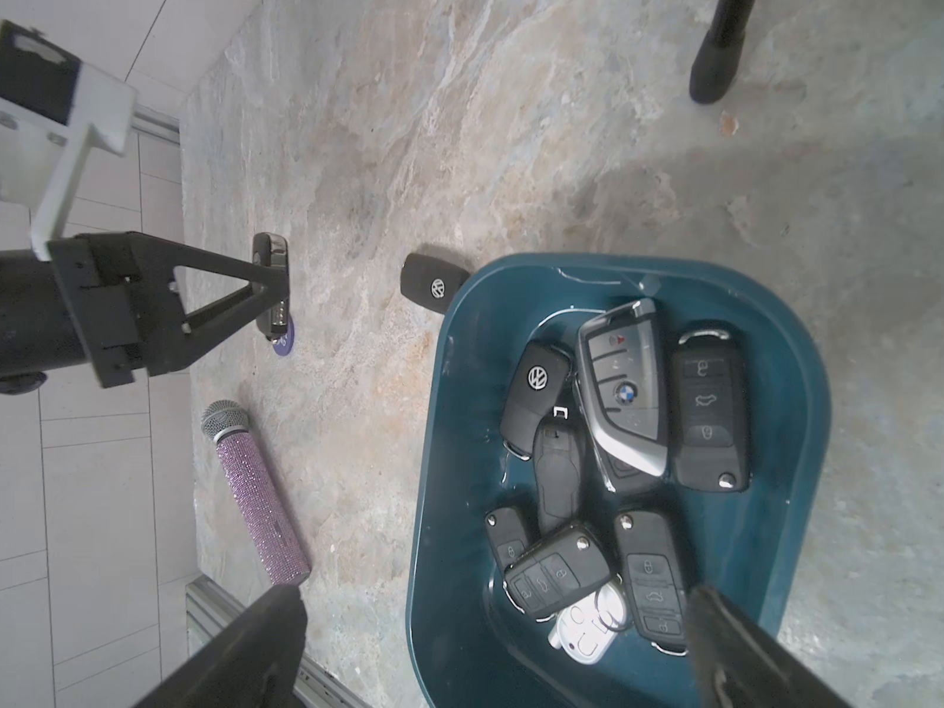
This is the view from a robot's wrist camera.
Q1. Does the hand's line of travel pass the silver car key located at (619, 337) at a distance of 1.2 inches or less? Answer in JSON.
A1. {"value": false}

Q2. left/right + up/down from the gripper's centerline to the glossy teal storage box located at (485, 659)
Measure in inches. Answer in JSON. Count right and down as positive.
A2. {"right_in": -0.2, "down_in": 7.2}

